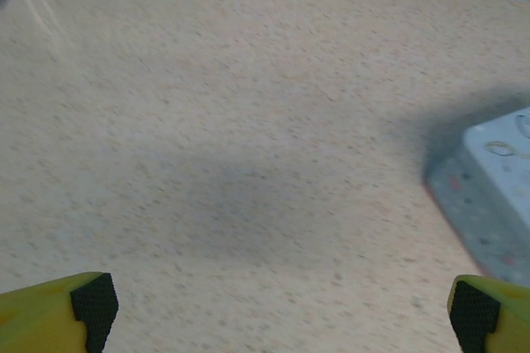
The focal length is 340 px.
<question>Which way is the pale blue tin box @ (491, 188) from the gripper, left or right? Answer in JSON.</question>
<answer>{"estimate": "right"}</answer>
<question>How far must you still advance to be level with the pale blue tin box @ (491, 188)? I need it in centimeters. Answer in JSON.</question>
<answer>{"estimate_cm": 14.2}</answer>
